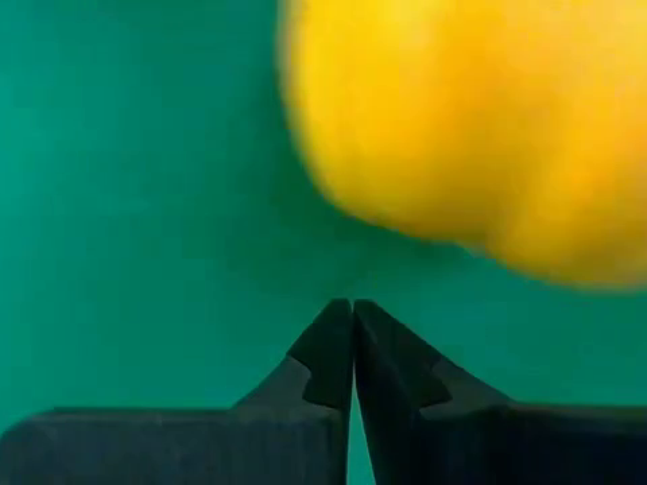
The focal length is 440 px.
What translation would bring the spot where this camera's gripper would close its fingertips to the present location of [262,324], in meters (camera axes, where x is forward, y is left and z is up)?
(0.008, 0.025, -0.002)

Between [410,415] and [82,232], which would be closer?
[410,415]

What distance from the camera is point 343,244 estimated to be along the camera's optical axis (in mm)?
114

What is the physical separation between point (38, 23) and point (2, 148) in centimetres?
3.0

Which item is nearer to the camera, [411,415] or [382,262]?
[411,415]

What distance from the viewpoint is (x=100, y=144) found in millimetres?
103

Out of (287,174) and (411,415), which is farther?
(287,174)

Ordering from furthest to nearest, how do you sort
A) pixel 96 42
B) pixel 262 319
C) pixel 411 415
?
pixel 262 319 → pixel 96 42 → pixel 411 415

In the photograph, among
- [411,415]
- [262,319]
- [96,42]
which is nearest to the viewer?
[411,415]

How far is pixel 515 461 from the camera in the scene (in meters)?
0.04

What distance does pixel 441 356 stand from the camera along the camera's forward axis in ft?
0.25

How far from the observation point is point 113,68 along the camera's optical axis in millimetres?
99

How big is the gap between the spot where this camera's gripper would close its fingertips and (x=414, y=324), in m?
0.02

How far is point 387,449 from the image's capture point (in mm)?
75

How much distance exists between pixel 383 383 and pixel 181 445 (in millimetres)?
47

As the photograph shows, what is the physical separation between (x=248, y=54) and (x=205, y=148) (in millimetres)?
24

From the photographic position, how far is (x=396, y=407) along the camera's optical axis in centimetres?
6.9

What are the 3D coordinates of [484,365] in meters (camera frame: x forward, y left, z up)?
(0.127, -0.047, -0.036)

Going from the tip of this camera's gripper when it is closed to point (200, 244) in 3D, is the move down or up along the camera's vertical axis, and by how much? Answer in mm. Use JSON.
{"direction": "up", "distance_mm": 20}

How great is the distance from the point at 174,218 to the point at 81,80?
38mm

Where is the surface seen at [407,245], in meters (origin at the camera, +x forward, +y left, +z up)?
(0.116, -0.022, -0.001)

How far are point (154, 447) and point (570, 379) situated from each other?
134mm

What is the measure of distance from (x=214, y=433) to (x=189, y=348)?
0.09 metres

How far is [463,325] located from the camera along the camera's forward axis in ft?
0.41

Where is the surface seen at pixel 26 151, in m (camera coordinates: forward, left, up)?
(0.102, 0.071, 0.022)

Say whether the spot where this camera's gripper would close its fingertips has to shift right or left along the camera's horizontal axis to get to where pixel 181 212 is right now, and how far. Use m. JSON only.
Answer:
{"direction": "left", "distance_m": 0.044}

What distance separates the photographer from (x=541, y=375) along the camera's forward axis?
5.12 inches
